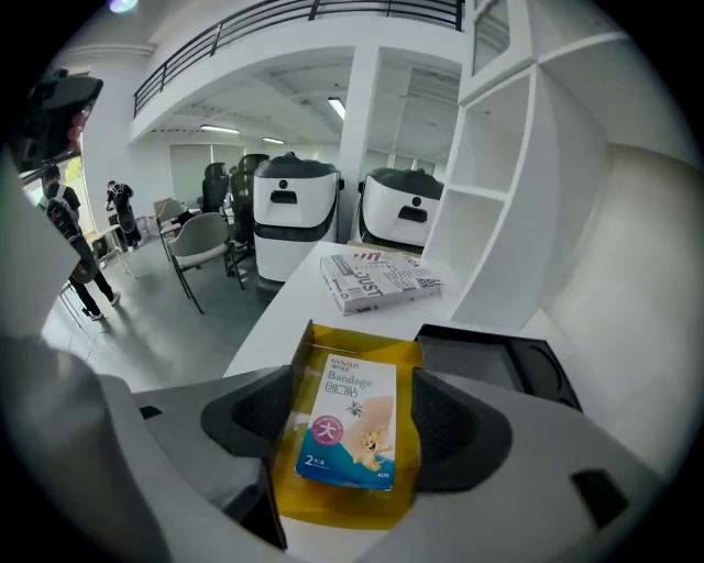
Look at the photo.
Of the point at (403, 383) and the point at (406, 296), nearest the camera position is the point at (403, 383).
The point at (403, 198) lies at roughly 84 cm from the camera.
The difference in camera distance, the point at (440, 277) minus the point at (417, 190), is -37 cm.
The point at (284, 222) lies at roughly 97 cm from the camera.
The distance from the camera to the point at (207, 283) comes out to 138 cm.
